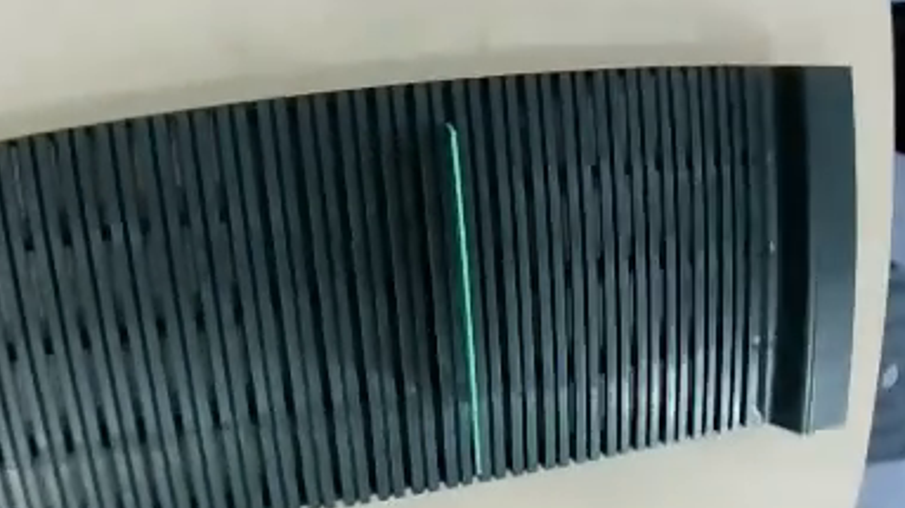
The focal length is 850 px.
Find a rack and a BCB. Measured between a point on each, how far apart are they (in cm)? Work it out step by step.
Rack: pixel (199, 343), depth ≈ 34.2 cm
BCB: pixel (469, 305), depth ≈ 35.2 cm
Difference across the image ≈ 11.2 cm
Depth difference = 35.2 - 34.2 = 1.0 cm
Total distance = √(difference across the image² + depth difference²) = √(11.2² + 1.0²) = 11.2 cm
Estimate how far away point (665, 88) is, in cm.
34.6
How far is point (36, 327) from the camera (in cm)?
32.7
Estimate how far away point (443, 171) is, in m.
0.34
